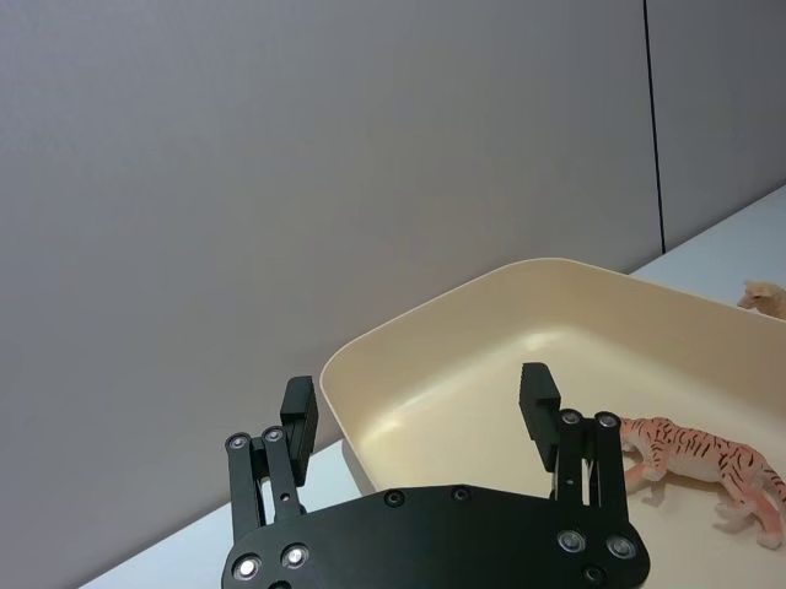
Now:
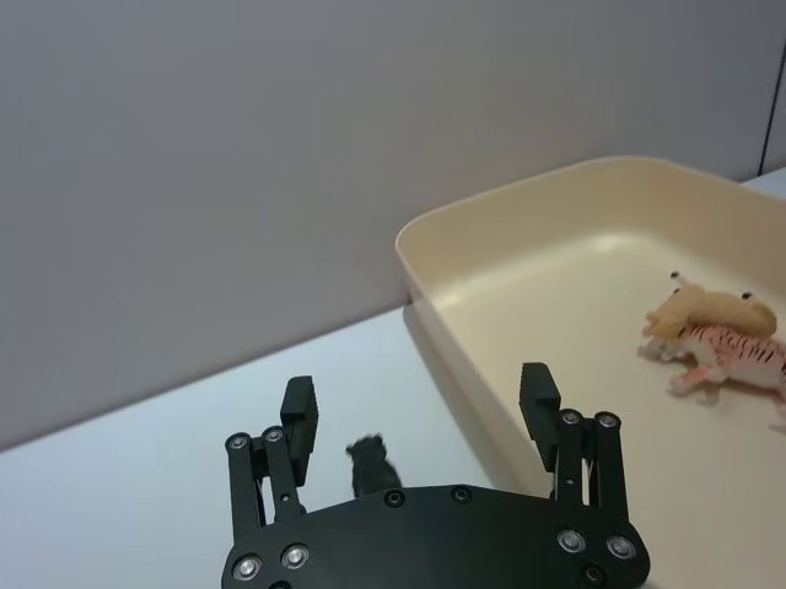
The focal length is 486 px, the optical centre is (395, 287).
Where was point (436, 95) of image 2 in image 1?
[341, 229]
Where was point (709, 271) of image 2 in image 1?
[634, 361]
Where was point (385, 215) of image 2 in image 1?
[307, 351]
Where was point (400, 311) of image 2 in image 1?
[340, 444]
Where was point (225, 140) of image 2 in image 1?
[125, 306]
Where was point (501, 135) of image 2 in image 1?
[413, 256]
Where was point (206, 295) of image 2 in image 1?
[120, 467]
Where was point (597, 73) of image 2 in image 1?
[494, 186]
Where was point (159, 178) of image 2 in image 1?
[53, 355]
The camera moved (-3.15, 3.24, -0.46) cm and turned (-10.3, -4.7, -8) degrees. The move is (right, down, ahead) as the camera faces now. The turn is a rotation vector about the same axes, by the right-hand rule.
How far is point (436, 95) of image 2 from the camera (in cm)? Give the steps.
In image 1: (341, 229)
Lens distortion: small
Corrected for the turn = (341, 229) rotated by (10.3, 4.7, 8) degrees = (395, 134)
Parallax in x = 395 - 436 = -41 px
Pixels from centre = 395 - 395 = 0 px
Depth = (focal length * move right - pixels from centre * move ahead) / parallax = (486 * (-3.15) - 0 * (-0.46)) / (-41) = (-1530.9 - 0) / (-41) = -1530.9 / (-41) = 37.3 cm
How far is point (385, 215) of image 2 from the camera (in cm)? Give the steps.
In image 1: (307, 351)
Lens distortion: small
Corrected for the turn = (307, 351) rotated by (10.3, 4.7, 8) degrees = (346, 253)
Parallax in x = 346 - 385 = -39 px
Pixels from centre = 346 - 395 = -49 px
Depth = (focal length * move right - pixels from centre * move ahead) / parallax = (486 * (-3.15) - (-49) * (-0.46)) / (-39) = (-1530.9 - 22.54) / (-39) = -1553.44 / (-39) = 39.8 cm
